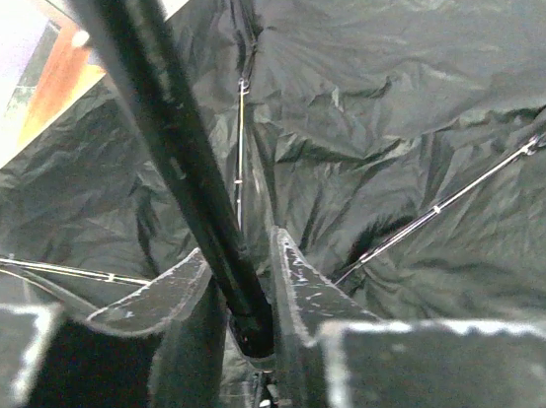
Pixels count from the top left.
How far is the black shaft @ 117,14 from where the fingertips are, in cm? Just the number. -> 11.1
